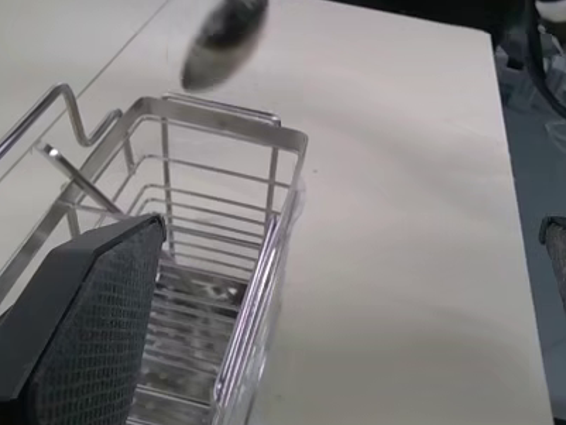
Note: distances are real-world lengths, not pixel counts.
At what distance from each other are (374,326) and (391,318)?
1.4 centimetres

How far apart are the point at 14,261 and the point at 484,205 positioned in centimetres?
36.1

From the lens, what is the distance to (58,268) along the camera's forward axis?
0.074 meters

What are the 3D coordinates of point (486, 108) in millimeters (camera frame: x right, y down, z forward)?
(210, -108, 566)

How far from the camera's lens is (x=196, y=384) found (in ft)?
1.012

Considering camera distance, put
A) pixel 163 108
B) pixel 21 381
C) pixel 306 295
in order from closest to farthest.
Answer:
pixel 21 381 < pixel 163 108 < pixel 306 295

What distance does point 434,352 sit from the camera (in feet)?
1.124

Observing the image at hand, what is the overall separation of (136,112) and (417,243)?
231mm

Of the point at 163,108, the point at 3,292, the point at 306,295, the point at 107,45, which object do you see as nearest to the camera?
the point at 3,292

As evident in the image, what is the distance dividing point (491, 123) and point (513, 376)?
0.946 ft

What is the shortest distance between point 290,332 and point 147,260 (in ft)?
0.842

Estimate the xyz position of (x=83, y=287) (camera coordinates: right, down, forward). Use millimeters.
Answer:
(-25, 9, 70)

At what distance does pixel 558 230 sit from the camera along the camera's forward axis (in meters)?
0.095

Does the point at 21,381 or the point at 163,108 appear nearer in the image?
the point at 21,381

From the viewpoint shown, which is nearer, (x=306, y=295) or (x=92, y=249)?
(x=92, y=249)

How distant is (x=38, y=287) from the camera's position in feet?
0.232

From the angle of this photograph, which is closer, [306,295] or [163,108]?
[163,108]

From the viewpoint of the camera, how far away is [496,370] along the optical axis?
33.8cm

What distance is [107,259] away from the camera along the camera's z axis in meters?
0.078

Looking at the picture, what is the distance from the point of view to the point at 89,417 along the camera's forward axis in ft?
0.232

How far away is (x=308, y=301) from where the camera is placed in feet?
1.180

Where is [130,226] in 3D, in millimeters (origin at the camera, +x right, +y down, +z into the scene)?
(-25, 2, 92)

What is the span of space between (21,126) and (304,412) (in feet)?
0.669
